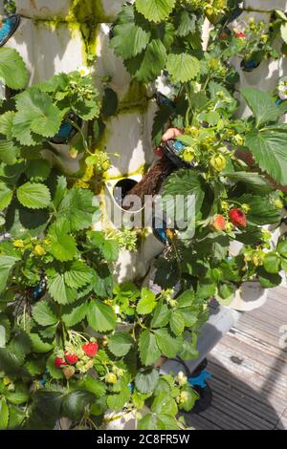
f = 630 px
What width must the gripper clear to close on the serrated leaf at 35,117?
8.3 cm

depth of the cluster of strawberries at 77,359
124.2 cm

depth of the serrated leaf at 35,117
113.0 cm

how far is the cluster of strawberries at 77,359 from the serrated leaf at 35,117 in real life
47.5 cm

